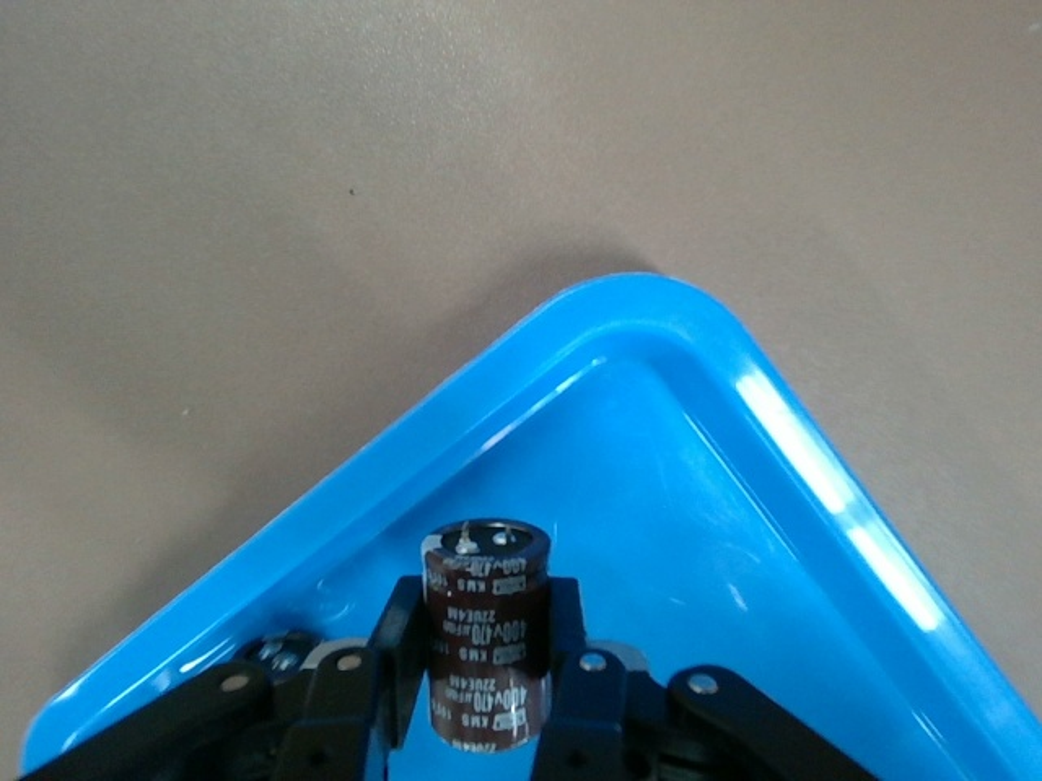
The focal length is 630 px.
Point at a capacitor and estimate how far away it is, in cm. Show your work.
Location: (482, 625)
Endpoints: (486, 519), (486, 750)
Size in pixels = 750 - 519 = 231 px
True size: about 4.9 cm
Depth = focal length * true size / size in pixels = 630 * 4.9 / 231 = 13.4 cm
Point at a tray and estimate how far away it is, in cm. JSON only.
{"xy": [684, 472], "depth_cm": 19.1}
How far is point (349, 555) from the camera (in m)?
0.20
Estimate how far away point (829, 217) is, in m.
0.18
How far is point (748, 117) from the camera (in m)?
0.18
